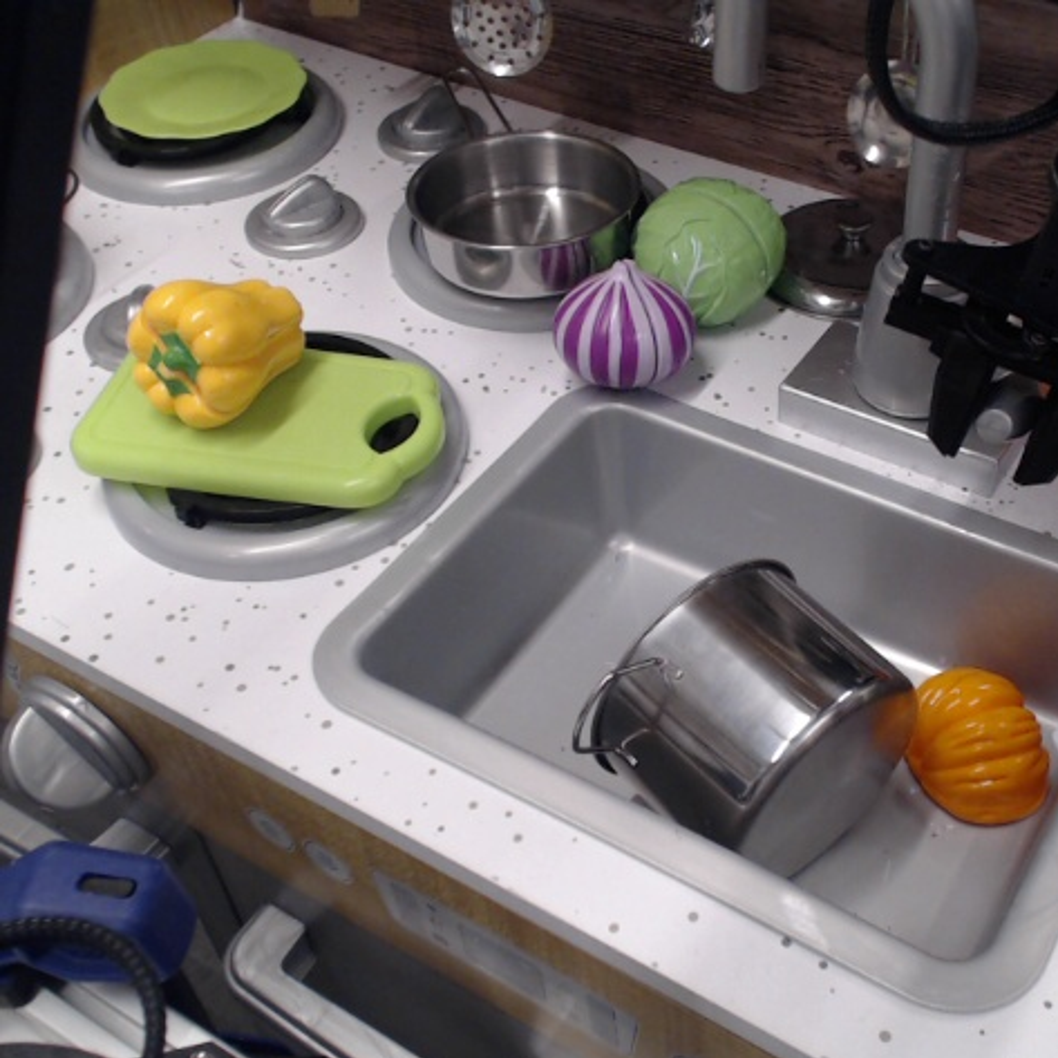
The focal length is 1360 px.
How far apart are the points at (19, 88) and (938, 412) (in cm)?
35.9
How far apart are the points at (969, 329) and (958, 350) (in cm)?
0.7
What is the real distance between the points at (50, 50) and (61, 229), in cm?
1.7
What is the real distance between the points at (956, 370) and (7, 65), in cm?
34.6
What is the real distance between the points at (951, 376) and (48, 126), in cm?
34.3
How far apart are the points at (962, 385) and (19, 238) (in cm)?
34.4
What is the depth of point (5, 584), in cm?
14.5
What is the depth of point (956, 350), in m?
0.428
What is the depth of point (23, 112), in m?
0.120
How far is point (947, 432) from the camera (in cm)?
45.6
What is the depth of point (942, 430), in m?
0.456
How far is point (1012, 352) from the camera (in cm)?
43.4
